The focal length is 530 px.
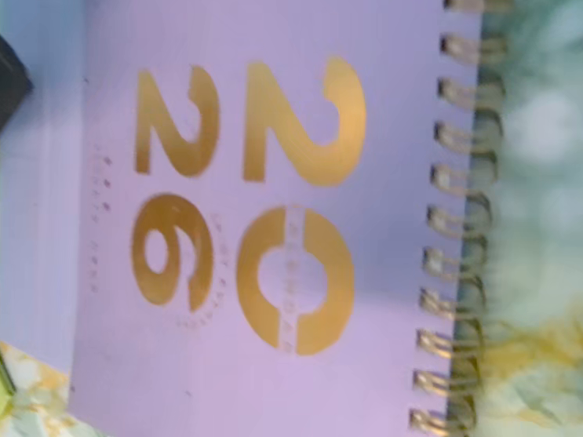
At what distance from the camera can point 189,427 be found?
0.173 meters

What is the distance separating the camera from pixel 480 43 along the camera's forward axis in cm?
11.4

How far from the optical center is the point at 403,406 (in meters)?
0.129

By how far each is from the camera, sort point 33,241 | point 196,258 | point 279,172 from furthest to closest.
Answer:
point 33,241 → point 196,258 → point 279,172

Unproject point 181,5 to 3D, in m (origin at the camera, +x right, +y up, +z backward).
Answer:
(-0.032, 0.061, -0.164)

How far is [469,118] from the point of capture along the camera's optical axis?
0.382 feet

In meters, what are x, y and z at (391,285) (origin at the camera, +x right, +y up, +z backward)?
(0.026, -0.016, -0.128)

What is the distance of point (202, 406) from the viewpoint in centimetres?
16.8

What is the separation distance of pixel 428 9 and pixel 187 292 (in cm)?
10.4

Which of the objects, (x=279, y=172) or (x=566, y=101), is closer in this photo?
(x=566, y=101)

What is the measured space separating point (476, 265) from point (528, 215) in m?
0.016

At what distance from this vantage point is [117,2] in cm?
18.4

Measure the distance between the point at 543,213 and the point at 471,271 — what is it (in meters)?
0.020

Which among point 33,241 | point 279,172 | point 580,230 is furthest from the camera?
point 33,241

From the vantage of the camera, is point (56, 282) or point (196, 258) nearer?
point (196, 258)

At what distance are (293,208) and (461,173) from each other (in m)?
0.045

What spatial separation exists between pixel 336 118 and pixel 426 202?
3.1 cm

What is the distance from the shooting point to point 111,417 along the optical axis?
197mm

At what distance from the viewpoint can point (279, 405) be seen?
0.150 meters

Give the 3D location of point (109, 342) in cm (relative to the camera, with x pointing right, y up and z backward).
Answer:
(-6.4, -4.2, -19.5)

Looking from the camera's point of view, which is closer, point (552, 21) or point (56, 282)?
point (552, 21)

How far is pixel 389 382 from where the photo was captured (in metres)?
0.130

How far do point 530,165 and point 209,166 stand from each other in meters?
0.090
